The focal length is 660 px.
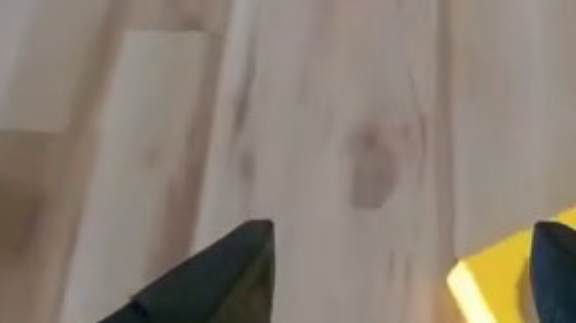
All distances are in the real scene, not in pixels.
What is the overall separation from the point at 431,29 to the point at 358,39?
0.102ft

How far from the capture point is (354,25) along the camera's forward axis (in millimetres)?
276

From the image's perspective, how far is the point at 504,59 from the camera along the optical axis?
263mm

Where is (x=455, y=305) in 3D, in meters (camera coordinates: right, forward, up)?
(0.060, 0.231, -0.052)

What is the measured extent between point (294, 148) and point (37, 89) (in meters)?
0.110

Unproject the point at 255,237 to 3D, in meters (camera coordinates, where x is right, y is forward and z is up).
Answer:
(-0.005, 0.099, -0.011)

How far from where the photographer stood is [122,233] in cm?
25.4

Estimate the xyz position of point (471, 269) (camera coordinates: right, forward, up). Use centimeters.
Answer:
(5.9, 20.7, -3.5)

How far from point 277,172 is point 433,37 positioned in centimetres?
8.7

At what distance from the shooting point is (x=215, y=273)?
0.085m

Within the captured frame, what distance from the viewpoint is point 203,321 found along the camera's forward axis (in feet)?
0.236

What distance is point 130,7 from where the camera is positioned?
29.0 cm

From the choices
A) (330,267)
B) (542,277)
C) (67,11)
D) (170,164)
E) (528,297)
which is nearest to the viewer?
(542,277)

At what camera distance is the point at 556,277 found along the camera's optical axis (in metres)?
0.094

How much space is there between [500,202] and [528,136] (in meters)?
0.031

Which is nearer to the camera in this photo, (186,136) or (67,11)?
(186,136)

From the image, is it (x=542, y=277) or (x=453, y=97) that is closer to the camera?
(x=542, y=277)

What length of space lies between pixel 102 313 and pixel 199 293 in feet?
0.584

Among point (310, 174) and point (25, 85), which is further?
point (25, 85)

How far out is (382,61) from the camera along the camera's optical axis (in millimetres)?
268

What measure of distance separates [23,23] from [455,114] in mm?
188

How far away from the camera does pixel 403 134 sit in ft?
0.841

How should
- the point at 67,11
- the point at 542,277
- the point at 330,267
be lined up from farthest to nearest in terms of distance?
the point at 67,11, the point at 330,267, the point at 542,277
